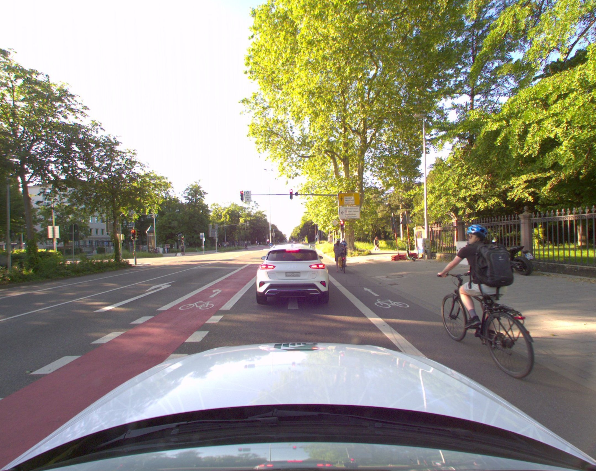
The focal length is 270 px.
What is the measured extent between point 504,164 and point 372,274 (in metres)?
6.43

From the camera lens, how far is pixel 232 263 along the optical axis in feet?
64.3

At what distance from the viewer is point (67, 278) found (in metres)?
14.8

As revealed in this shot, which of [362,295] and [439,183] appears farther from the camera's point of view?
[439,183]

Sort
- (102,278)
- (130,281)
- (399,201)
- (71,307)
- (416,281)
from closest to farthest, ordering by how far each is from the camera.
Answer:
(71,307) < (416,281) < (130,281) < (102,278) < (399,201)

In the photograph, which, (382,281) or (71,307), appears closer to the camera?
(71,307)

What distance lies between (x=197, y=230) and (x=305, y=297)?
61101 millimetres

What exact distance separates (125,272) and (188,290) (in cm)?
1058

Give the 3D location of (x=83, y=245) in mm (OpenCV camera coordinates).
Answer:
(-54000, 2608, 66267)

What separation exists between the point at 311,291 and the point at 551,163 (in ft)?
25.0

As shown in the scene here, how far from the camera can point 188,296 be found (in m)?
7.73

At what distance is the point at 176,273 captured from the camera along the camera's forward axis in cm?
1383

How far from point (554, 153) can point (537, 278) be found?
140 inches

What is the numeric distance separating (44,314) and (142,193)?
15.1 meters

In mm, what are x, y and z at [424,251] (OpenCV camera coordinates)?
(7478, 952, 15979)

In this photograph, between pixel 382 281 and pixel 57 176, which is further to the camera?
pixel 57 176

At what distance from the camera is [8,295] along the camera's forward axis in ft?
29.4

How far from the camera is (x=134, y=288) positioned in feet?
30.1

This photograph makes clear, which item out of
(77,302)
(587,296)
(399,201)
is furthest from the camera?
(399,201)

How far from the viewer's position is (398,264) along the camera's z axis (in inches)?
578

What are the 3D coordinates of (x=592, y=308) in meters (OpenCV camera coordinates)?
(5.56, 1.37, 5.16)

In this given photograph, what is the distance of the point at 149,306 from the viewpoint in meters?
6.52

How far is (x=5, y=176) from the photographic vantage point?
1565cm
